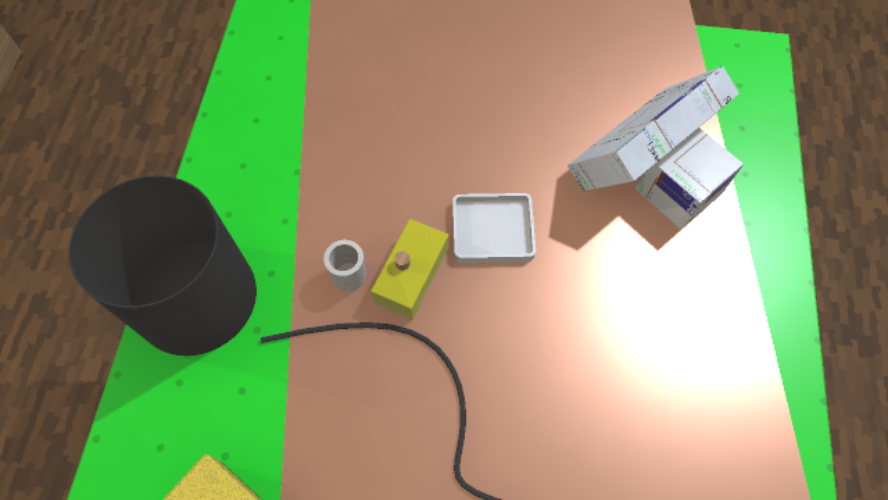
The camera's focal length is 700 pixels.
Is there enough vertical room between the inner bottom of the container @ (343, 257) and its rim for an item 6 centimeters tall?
No

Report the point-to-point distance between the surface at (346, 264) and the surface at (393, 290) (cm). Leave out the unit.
6

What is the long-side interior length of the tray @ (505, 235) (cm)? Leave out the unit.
6

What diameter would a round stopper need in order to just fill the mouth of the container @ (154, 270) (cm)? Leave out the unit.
9

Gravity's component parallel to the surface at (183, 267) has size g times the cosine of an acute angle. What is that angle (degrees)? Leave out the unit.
90

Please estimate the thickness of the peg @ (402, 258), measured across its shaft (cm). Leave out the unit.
1

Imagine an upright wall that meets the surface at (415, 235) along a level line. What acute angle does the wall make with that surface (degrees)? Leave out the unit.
90

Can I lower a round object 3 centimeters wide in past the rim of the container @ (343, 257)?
No

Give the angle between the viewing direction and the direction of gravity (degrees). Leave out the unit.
25

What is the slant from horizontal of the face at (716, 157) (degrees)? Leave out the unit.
0

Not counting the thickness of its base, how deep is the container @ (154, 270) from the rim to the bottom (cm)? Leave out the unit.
10

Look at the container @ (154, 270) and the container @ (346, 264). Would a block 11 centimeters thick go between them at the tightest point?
No

